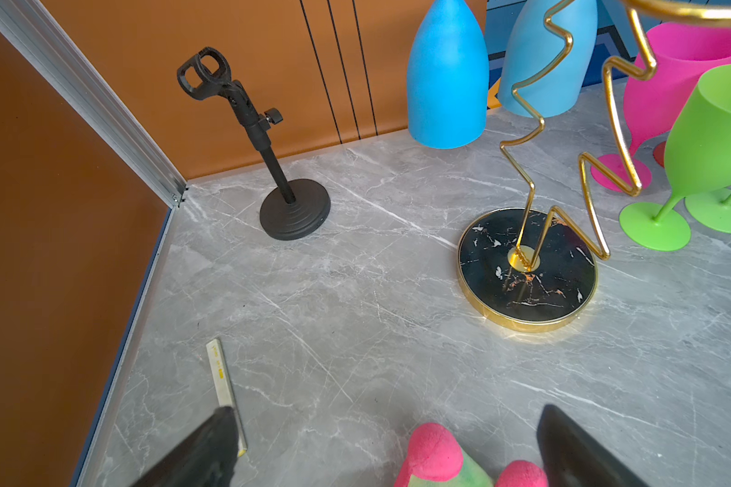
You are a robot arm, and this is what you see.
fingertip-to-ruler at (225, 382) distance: 32.3 centimeters
